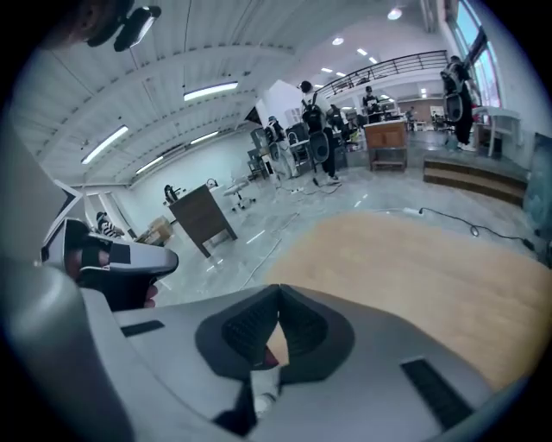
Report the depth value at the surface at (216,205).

4.4 ft

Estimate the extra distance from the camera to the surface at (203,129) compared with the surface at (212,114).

1.9 ft

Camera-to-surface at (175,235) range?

9.6 ft

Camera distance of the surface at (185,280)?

3.9 ft

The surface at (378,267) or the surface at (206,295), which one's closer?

The surface at (378,267)

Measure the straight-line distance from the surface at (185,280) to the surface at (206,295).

1.7 ft

